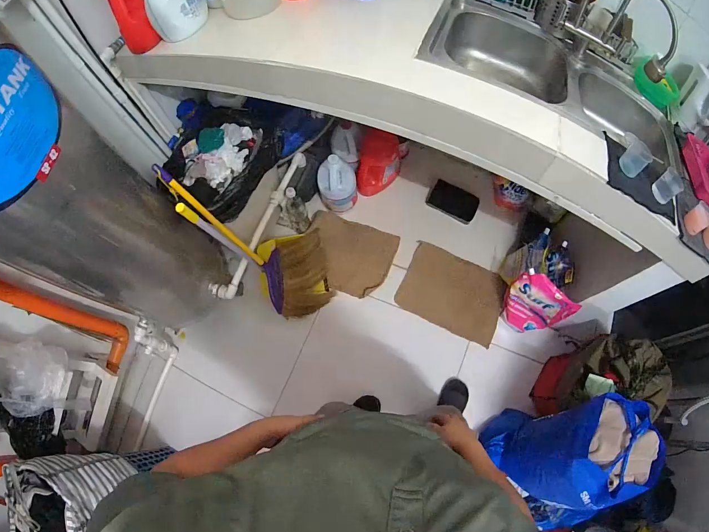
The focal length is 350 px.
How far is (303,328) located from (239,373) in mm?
311

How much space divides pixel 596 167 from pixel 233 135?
3.691ft

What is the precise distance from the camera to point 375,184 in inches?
54.33

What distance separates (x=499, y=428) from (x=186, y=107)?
5.357ft

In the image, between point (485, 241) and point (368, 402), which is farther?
point (485, 241)

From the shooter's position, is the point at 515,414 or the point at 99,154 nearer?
the point at 99,154

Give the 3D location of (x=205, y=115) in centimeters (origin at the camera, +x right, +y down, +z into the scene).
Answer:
(-52.6, -55.6, 108.8)

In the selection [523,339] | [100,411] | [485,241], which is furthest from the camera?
[485,241]

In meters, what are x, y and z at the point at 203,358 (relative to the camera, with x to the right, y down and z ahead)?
(-0.592, 0.369, 1.241)

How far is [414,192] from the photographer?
144.4 cm

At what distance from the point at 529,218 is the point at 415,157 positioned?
1.862 ft

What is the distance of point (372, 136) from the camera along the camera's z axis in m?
1.240

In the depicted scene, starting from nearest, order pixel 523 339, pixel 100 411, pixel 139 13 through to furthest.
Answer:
pixel 139 13, pixel 100 411, pixel 523 339

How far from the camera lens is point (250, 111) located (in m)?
1.079

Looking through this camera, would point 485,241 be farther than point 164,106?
Yes

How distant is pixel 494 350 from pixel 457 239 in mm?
465

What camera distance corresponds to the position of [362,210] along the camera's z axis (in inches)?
55.46

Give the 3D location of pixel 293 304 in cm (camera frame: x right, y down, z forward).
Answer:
(-22.6, 14.3, 127.4)

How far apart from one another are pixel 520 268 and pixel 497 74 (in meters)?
0.725

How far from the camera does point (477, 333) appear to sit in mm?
1255

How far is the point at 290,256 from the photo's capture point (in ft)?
4.321

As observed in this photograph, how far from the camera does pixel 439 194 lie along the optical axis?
1419mm

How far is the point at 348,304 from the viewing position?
50.75 inches
